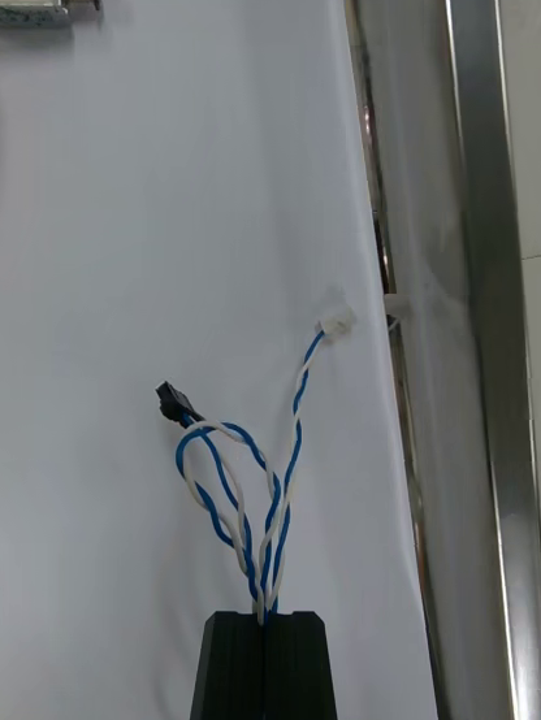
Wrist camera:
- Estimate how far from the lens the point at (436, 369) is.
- 0.126 m
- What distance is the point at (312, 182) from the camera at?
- 0.132 m
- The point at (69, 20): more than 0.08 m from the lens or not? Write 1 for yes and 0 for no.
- 1
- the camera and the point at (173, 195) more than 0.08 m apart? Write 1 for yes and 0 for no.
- 1
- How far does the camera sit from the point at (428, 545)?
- 0.143 m
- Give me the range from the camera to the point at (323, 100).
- 0.129 m
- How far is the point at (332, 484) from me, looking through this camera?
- 0.143 m
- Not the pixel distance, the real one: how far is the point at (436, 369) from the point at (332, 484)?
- 0.043 m
